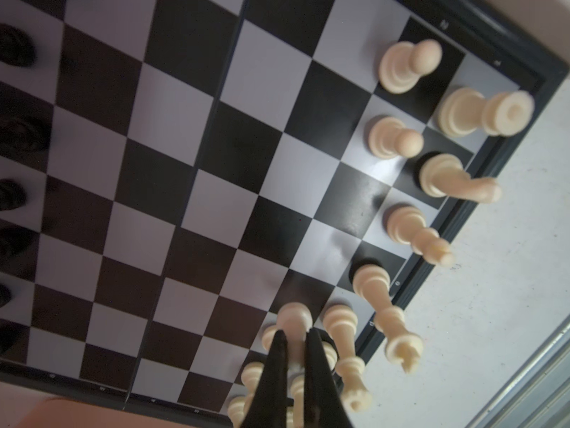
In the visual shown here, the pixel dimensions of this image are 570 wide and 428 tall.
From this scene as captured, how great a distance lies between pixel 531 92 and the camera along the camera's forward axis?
96mm

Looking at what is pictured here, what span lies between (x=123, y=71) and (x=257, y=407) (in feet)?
0.37

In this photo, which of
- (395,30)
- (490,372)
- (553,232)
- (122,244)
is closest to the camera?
(395,30)

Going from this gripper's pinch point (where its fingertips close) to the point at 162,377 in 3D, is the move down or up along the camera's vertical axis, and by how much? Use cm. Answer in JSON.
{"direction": "down", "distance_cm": 4.0}

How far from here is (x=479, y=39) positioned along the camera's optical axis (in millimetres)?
90

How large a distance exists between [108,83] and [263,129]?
0.06m

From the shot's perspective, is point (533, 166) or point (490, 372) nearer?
point (533, 166)

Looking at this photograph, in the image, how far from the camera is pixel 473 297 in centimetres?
15.7

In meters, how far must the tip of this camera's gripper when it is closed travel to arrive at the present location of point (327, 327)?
0.04

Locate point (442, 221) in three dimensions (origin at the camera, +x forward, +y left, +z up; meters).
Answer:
(0.115, -0.078, -0.003)

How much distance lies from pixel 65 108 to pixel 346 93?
0.359 feet

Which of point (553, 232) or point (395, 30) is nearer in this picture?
point (395, 30)

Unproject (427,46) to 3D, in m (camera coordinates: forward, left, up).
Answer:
(0.071, -0.043, 0.047)

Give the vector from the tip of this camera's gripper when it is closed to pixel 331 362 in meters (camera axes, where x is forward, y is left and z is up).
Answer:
(0.035, -0.024, -0.025)

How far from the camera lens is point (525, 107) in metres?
0.07

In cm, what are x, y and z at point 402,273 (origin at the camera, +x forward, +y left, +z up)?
(12.5, -6.2, -2.9)

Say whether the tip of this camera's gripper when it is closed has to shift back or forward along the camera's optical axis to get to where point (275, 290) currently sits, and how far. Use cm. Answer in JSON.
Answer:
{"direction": "forward", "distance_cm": 3.1}

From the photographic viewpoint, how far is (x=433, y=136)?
0.332 ft

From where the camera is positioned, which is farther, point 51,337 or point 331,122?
point 51,337

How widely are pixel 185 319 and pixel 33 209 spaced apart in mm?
81

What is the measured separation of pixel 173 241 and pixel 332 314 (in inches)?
3.39

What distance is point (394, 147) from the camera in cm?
8.5

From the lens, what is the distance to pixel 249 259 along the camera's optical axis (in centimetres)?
11.8

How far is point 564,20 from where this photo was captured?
0.07m

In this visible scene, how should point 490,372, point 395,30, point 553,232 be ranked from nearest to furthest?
1. point 395,30
2. point 553,232
3. point 490,372

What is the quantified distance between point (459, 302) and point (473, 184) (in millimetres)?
113

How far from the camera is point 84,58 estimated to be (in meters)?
0.09
